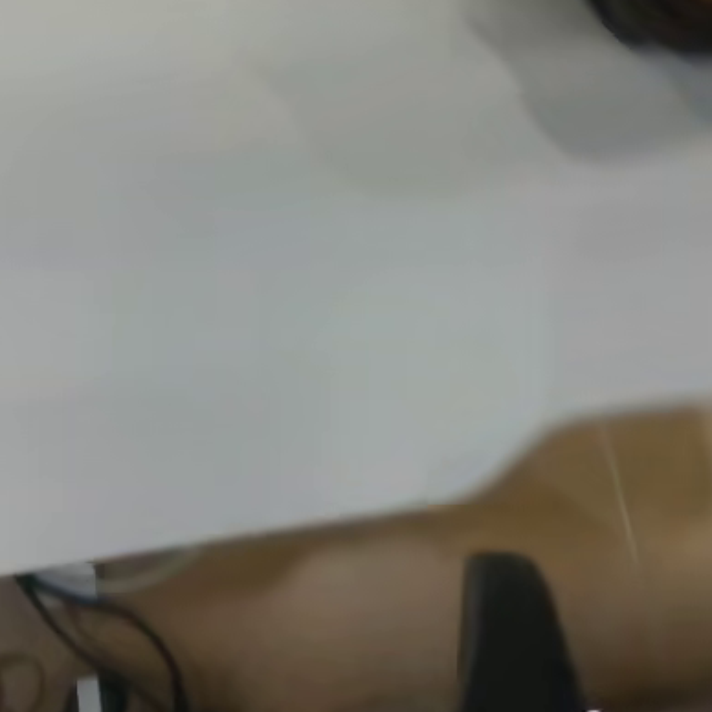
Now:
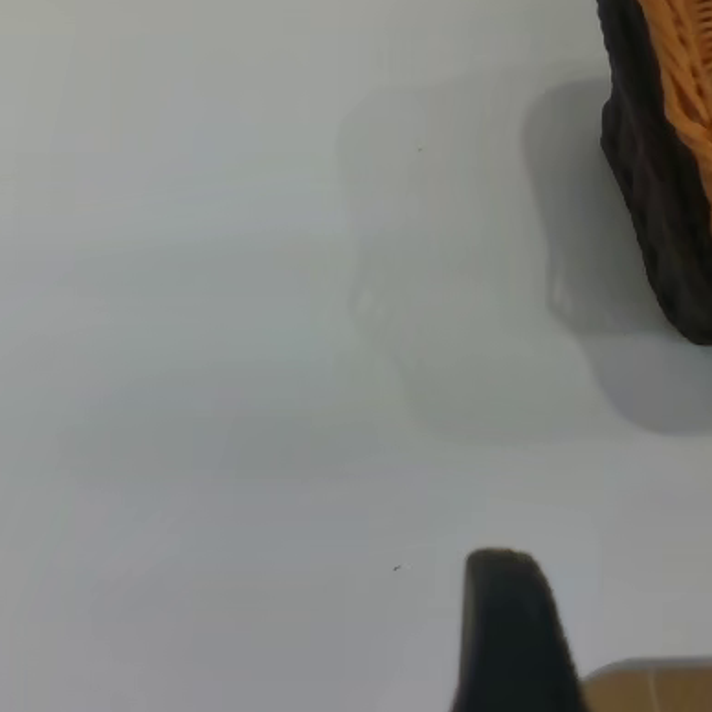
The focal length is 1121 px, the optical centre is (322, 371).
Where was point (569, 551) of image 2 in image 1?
[502, 303]
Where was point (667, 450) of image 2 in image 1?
[602, 179]
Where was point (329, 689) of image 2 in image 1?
[263, 475]
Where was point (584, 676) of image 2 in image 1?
[526, 435]
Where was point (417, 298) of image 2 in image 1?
[318, 28]
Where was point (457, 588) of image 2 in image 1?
[387, 356]
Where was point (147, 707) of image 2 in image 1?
[77, 515]
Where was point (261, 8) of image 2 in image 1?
out of view
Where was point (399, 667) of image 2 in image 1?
[332, 444]
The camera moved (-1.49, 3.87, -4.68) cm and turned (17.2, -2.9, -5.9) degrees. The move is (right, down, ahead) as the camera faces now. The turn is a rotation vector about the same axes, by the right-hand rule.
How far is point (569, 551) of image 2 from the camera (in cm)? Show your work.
Match in image 1: (502, 303)
Lens distortion: small
Without the rotation = (502, 303) rotated by (-17.2, 2.9, 5.9) degrees = (556, 668)
Shift in y = 668 - 551 = 117 px
Pixels from centre = 668 - 371 = 297 px
Depth = (focal length · move down - pixels from centre · move ahead) / shift = (1121 · 3.87 - 297 · (-4.68)) / 117 = (4338.27 - (-1389.96)) / 117 = 5728.23 / 117 = 49.0 cm
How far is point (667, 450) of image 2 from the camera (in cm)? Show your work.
Match in image 1: (602, 179)
Lens distortion: small
Without the rotation = (602, 179) rotated by (-17.2, 2.9, 5.9) degrees = (664, 551)
Shift in y = 551 - 450 = 101 px
Pixels from centre = 551 - 371 = 180 px
Depth = (focal length · move down - pixels from centre · move ahead) / shift = (1121 · 3.87 - 180 · (-4.68)) / 101 = (4338.27 - (-842.4)) / 101 = 5180.67 / 101 = 51.3 cm
